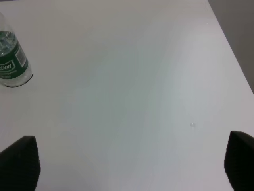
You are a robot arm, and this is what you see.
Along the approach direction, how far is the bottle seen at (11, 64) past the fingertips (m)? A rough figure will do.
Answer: Estimated 0.28 metres.
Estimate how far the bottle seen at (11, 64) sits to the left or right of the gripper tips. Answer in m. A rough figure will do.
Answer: Roughly 0.19 metres left for the bottle seen at (11, 64).
